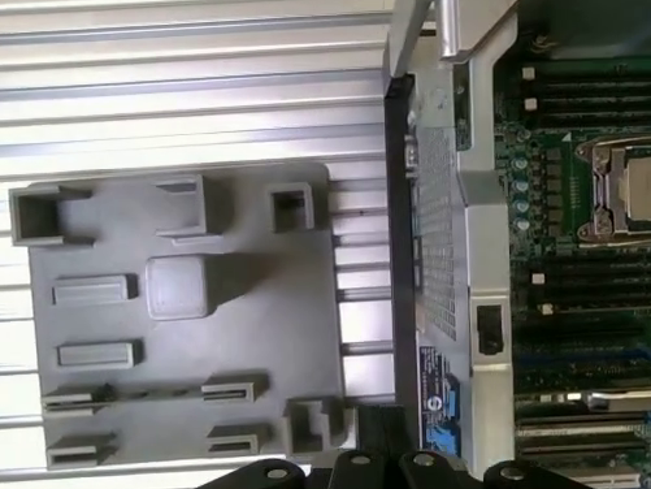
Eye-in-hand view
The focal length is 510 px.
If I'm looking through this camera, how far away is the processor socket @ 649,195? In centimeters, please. 33.9 centimeters or so.
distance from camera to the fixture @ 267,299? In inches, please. Its depth is about 14.5 inches.
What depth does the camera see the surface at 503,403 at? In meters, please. The camera is 0.199 meters from the surface at 503,403.
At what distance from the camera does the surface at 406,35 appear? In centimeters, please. Approximately 25.9 centimeters.
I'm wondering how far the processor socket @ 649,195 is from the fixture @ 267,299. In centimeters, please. ~27.3 centimeters
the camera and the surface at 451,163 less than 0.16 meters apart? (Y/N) N.
